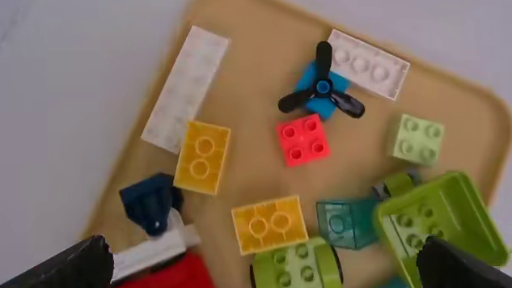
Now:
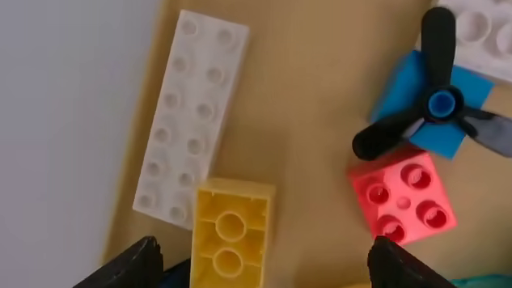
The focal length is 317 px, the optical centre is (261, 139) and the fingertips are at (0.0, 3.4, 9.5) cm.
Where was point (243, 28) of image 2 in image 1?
[227, 40]
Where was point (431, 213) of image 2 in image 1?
[316, 144]
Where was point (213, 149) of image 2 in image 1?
[200, 103]
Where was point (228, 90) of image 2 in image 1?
[214, 70]
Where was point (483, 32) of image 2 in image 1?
[348, 60]
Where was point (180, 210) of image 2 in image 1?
[172, 138]
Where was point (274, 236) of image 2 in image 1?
[228, 165]
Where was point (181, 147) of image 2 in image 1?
[180, 100]
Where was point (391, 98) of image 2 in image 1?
[300, 82]
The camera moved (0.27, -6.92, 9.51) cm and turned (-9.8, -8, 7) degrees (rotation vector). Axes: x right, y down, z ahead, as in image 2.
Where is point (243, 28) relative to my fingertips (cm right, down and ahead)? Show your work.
Match in image 1: (227, 40)
Lens distortion: small
With the camera's turn undone = (227, 40) rotated by (9.8, 8, -7) degrees = (255, -20)
Parallax in y = -20 - 28 = -48 px
Pixels from centre = -20 - 139 = -159 px
Depth = (focal length × move down - pixels from centre × move ahead) / parallax = (317 × (-6.92) - (-159) × 9.51) / (-48) = (-2193.64 - (-1512.09)) / (-48) = -681.55 / (-48) = 14.2 cm
Right of the camera = (x - centre x) × depth / focal length = (243 - 261) × 14.2 / 317 = -0.8 cm
Down from the camera = (y - centre y) × depth / focal length = (28 - 139) × 14.2 / 317 = -5.0 cm
Offset = (right, down, depth) - fingertips = (-0.8, -5.0, 14.2) - (0.0, 3.4, 9.5) = (-0.8, -8.4, 4.7) cm
Is that point where the fingertips would close? no
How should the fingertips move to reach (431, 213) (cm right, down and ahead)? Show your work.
Match in image 1: (316, 144)
Lens distortion: small
With the camera's turn undone = (316, 144) rotated by (9.8, 8, -7) degrees = (361, 79)
Parallax in y = 79 - 213 = -134 px
Pixels from centre = 79 - 139 = -60 px
Depth = (focal length × move down - pixels from centre × move ahead) / parallax = (317 × (-6.92) - (-60) × 9.51) / (-134) = (-2193.64 - (-570.6)) / (-134) = -1623.04 / (-134) = 12.1 cm
Right of the camera = (x - centre x) × depth / focal length = (431 - 261) × 12.1 / 317 = 6.5 cm
Down from the camera = (y - centre y) × depth / focal length = (213 - 139) × 12.1 / 317 = 2.8 cm
Offset = (right, down, depth) - fingertips = (6.5, 2.8, 12.1) - (0.0, 3.4, 9.5) = (6.5, -0.6, 2.6) cm
Is that point where the fingertips would close? no
